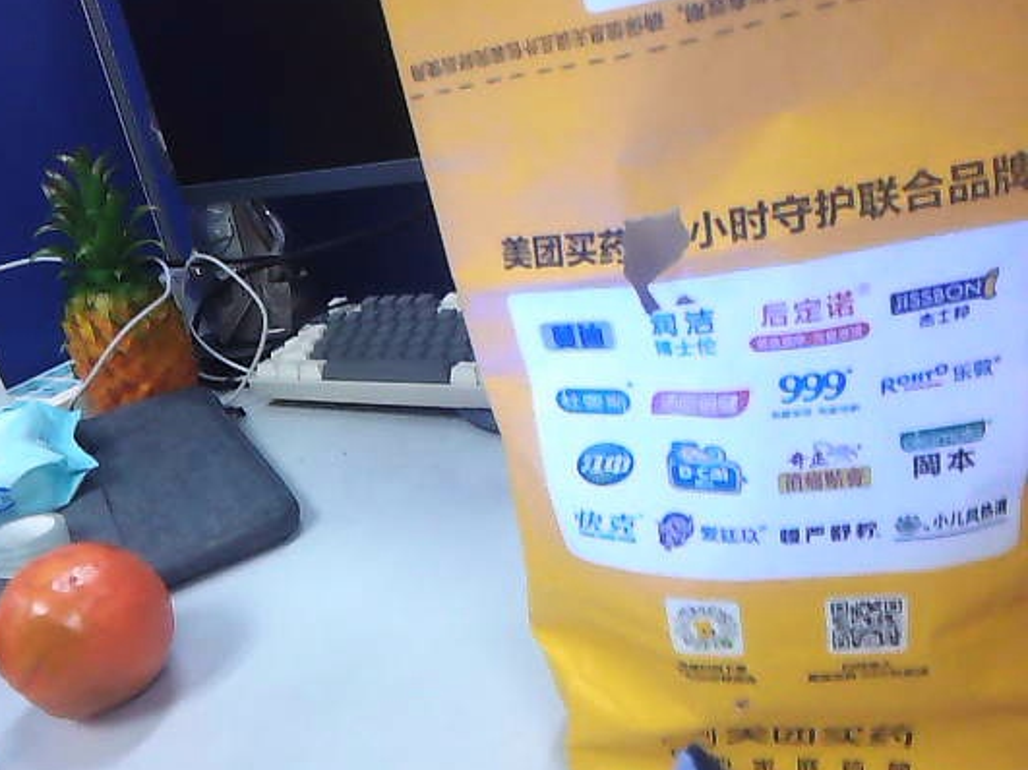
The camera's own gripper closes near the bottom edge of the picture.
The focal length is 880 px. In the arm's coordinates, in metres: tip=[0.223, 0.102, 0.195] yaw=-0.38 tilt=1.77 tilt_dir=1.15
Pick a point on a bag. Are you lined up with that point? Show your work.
Bag: at (728, 180)
Spot straight below the gripper: below the picture
Offset right in the picture: about 0.083 m
Offset up in the picture: about 0.124 m
Picture right, in the arm's axes = (cos(yaw), sin(yaw)) = (cos(-0.38), sin(-0.38)) = (0.929, -0.371)
Picture up, in the arm's axes = (-sin(yaw), cos(yaw)) = (0.371, 0.929)
Move = offset right * picture right + offset up * picture up = 0.083 * (0.929, -0.371) + 0.124 * (0.371, 0.929) = (0.123, 0.084) m
Goal = tip + move = (0.223, 0.102) + (0.123, 0.084) = (0.346, 0.186) m
Distance to move = sqrt(0.123^2 + 0.084^2) = 0.149 m
Lined up (within 0.02 m)? 0.149 >= 0.02, so no
